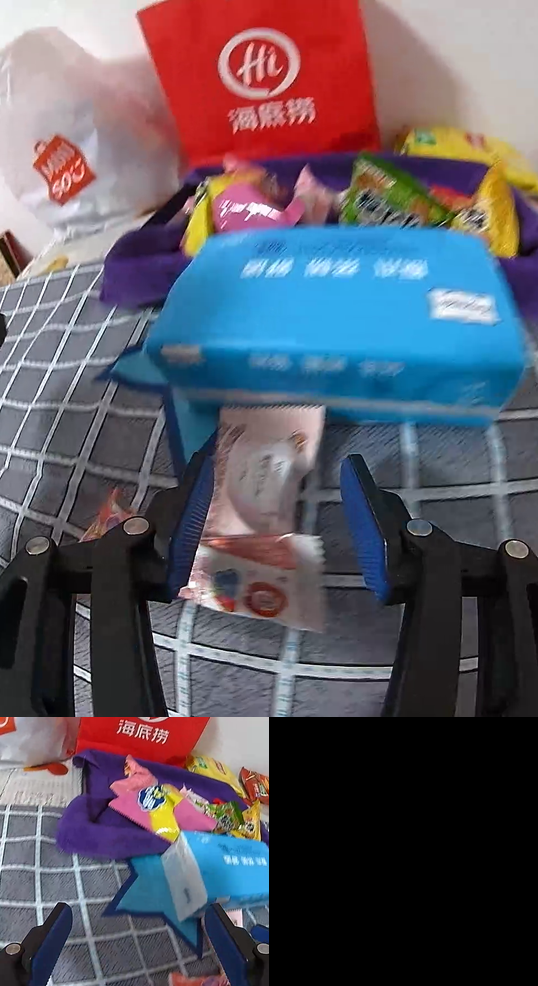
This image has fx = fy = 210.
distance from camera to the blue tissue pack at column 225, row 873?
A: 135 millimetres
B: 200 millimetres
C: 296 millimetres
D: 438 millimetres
B
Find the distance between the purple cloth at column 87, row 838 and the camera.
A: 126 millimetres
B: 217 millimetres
B
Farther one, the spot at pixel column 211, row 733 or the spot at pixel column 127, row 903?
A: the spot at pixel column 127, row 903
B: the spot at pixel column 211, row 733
B
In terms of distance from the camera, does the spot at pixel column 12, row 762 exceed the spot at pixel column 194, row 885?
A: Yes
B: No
A
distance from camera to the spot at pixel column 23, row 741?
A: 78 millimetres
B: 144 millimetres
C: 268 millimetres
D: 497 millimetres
C
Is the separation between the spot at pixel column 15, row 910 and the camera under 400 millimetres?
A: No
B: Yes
B
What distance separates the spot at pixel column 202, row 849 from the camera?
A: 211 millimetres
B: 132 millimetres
A
